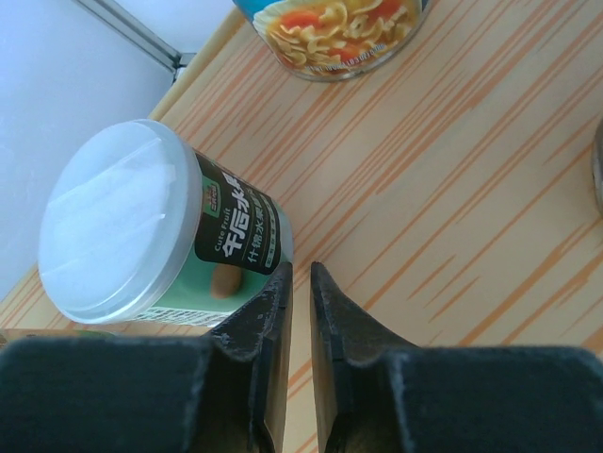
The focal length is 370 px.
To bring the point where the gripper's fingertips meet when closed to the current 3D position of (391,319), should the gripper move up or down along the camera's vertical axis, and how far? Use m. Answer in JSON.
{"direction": "down", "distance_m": 0.018}

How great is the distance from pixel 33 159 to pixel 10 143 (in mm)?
36

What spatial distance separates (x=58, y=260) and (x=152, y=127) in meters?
0.05

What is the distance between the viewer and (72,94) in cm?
58.0

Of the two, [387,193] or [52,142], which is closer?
[387,193]

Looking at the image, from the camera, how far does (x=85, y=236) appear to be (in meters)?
0.11

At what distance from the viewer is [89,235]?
0.11 metres

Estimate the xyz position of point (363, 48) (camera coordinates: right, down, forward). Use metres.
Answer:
(0.024, -0.074, 0.152)

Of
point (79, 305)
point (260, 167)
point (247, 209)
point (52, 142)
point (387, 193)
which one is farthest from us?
point (52, 142)

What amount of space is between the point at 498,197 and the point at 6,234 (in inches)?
26.16

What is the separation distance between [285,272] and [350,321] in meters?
0.05

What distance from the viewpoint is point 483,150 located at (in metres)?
0.14

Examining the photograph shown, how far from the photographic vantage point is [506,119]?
13.6 cm

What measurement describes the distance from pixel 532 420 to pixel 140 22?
75.4 centimetres

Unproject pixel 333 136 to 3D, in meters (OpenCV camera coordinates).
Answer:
(0.013, -0.041, 0.167)

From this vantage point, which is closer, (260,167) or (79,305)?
(79,305)

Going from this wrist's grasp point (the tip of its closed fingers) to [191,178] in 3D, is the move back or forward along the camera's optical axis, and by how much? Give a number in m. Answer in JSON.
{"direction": "back", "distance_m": 0.043}

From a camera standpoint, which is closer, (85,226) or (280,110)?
(85,226)

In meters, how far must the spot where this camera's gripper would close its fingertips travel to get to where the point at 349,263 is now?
0.02

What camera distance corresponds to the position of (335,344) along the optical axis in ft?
0.23

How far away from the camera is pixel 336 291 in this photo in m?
0.11

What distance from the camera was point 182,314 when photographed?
0.12 metres

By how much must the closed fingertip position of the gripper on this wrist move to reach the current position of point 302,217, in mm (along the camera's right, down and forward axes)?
(1, -21, 14)

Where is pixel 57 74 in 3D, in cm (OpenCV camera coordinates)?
(-37.7, -23.1, 55.4)

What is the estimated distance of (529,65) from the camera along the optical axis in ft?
0.45

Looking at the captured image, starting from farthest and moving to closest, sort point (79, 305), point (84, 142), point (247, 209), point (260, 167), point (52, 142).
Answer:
point (84, 142), point (52, 142), point (260, 167), point (247, 209), point (79, 305)

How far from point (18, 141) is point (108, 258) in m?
0.58
